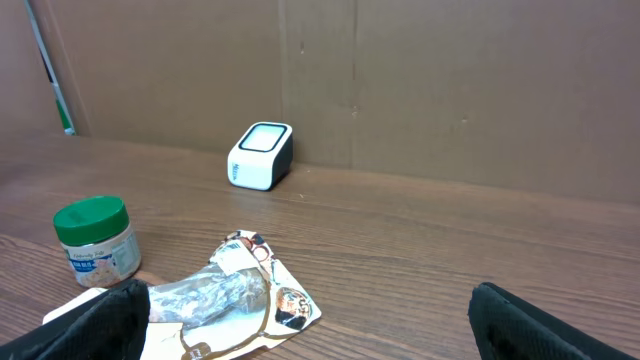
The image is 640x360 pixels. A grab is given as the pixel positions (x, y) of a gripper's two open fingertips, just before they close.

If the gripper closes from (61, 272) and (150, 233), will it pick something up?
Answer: No

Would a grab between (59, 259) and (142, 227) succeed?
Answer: Yes

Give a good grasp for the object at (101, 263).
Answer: [[49, 250], [140, 220]]

